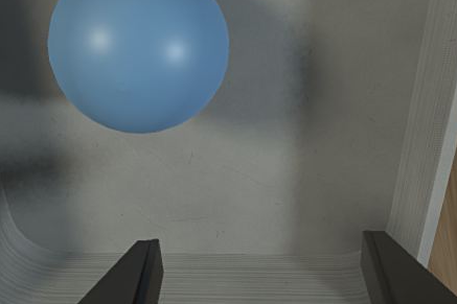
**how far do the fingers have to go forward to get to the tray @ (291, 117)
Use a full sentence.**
Measured along the approach axis, the fingertips are short of the tray @ (291, 117) by 3.0 inches.

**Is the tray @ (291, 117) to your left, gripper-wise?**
nope

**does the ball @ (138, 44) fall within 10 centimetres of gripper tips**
yep

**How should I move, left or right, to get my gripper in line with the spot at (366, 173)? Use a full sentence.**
Compared with the jaws, the spot at (366, 173) is off to the right.

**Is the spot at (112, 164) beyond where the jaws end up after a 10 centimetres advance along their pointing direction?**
nope

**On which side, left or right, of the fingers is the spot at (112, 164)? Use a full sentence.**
Aligning the TCP with the spot at (112, 164) requires a shift to the left.

